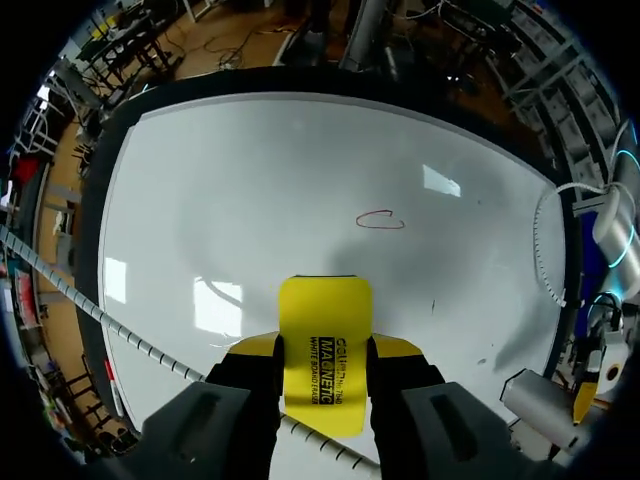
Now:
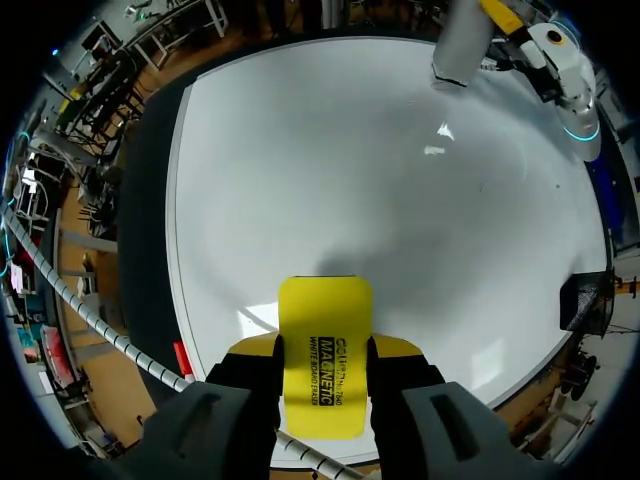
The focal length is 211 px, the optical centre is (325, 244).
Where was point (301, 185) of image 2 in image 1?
[167, 317]
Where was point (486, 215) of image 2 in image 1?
hidden
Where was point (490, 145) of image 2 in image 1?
[388, 326]
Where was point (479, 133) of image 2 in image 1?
[382, 309]
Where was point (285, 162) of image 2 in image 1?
[159, 290]
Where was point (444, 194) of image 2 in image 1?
hidden
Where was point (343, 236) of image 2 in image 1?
[188, 364]
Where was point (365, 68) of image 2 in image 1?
[275, 172]
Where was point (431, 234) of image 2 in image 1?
hidden
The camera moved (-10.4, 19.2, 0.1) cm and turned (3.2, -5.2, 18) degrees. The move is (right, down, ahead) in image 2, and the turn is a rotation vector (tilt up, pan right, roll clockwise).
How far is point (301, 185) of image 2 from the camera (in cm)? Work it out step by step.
In image 1: (167, 317)
Lens distortion: too large to triangulate
Estimated depth ≈ 18.4 cm
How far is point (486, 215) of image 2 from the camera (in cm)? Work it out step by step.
In image 1: hidden, so can't triangulate
Estimated depth ≈ 17.2 cm
